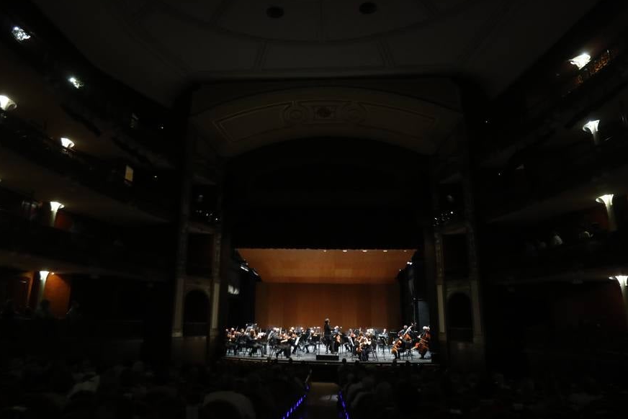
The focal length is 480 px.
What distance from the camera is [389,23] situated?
50.7ft

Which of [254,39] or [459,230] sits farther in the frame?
[459,230]

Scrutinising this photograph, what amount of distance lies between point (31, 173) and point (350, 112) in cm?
1269

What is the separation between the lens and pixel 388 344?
82.6ft

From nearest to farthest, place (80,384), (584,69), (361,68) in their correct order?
(80,384) → (584,69) → (361,68)

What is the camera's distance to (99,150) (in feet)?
60.1

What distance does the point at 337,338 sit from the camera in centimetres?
2140

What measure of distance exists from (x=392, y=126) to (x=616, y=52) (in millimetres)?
9113

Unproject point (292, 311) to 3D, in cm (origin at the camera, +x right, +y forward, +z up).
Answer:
(-151, 3395, -702)

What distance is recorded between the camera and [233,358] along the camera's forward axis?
65.7 feet

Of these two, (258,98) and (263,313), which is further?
(263,313)

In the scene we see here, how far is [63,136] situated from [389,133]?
13598 millimetres

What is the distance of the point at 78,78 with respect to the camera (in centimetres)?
1487

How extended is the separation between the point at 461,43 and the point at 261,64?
23.5ft

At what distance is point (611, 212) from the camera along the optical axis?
1589 centimetres

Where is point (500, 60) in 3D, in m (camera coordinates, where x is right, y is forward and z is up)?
(6.65, 17.40, 5.33)

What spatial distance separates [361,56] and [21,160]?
11.7 meters

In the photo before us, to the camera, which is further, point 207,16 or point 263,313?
point 263,313

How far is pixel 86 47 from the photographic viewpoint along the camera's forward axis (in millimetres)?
15986

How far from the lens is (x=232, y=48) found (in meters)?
16.8

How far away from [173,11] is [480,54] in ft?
34.8

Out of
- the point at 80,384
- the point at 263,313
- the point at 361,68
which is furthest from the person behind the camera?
the point at 263,313

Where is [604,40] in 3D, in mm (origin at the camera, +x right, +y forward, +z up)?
(8659, 14659, 5055)
